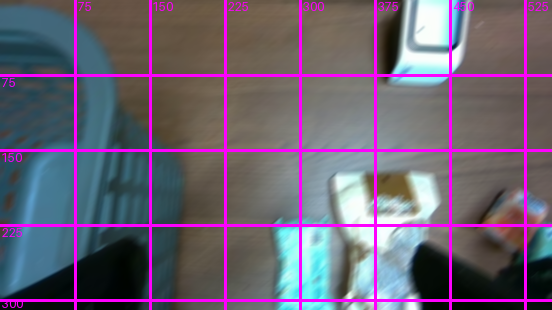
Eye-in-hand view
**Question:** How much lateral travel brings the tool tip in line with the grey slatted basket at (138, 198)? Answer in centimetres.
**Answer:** left 12.1 cm

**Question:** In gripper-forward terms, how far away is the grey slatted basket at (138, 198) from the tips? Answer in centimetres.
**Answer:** ~13.2 cm

